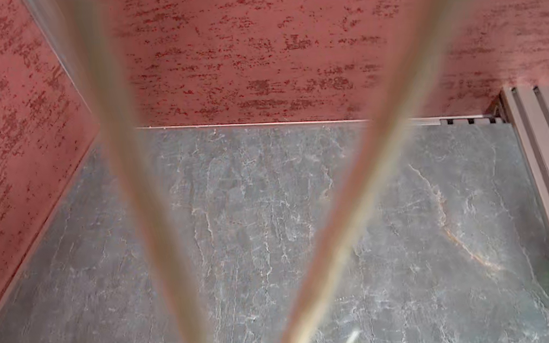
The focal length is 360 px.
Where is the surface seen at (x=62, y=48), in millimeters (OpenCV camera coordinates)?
(-384, -207, 648)

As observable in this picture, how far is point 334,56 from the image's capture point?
2.037 ft

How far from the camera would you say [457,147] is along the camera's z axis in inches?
22.24

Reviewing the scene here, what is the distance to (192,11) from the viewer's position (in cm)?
59.6

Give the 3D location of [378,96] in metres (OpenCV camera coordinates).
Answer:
(0.173, -0.115, 0.650)

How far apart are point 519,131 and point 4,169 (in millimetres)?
768

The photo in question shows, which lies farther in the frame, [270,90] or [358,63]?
[270,90]

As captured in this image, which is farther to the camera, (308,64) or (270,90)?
(270,90)

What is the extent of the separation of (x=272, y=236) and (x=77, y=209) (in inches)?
13.29

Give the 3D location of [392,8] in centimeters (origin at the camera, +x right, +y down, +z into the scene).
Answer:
(16.4, -21.5, 55.9)

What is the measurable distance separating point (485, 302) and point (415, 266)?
7.7cm

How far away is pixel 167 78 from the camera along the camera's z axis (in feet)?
2.273

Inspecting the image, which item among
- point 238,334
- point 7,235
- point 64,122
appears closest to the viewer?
point 238,334

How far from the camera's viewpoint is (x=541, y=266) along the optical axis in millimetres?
435

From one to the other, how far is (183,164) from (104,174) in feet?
0.482

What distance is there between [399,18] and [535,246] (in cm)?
33.7

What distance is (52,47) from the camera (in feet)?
2.091

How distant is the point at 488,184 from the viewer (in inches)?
20.35

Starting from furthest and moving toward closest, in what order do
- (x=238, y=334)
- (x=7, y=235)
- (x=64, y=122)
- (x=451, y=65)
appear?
(x=64, y=122)
(x=451, y=65)
(x=7, y=235)
(x=238, y=334)

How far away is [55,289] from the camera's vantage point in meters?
0.490

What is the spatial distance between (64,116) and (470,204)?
2.224 feet

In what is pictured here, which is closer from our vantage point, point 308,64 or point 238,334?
point 238,334

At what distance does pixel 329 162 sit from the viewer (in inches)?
22.92
